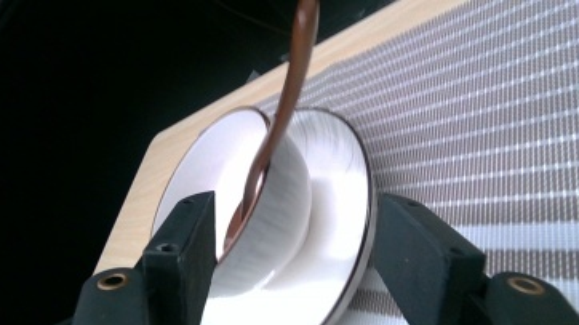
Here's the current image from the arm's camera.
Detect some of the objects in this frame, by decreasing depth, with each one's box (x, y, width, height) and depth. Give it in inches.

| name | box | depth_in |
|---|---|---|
| white cup | [154, 109, 158, 189] | 9.7 |
| brown spoon | [224, 0, 94, 256] | 3.9 |

